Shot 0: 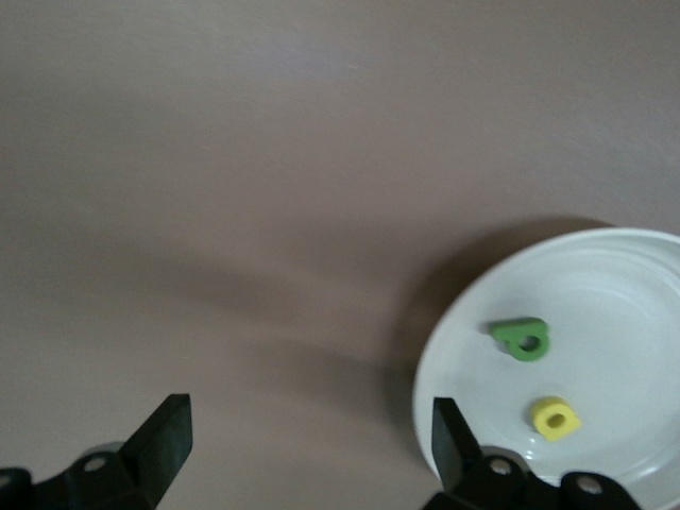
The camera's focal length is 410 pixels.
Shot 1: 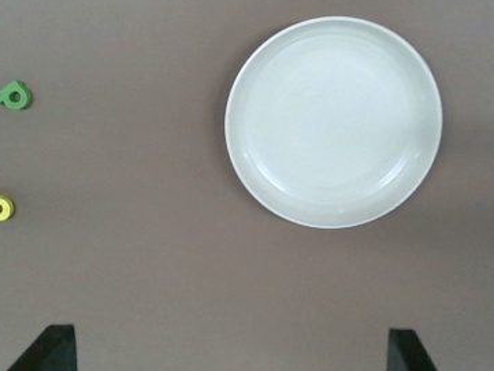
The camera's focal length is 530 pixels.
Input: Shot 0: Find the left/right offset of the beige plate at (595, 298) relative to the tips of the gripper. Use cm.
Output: right by 15.8 cm
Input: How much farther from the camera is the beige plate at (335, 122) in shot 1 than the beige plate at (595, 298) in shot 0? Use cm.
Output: 26.8 cm
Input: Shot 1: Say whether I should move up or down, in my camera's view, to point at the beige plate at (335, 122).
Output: up
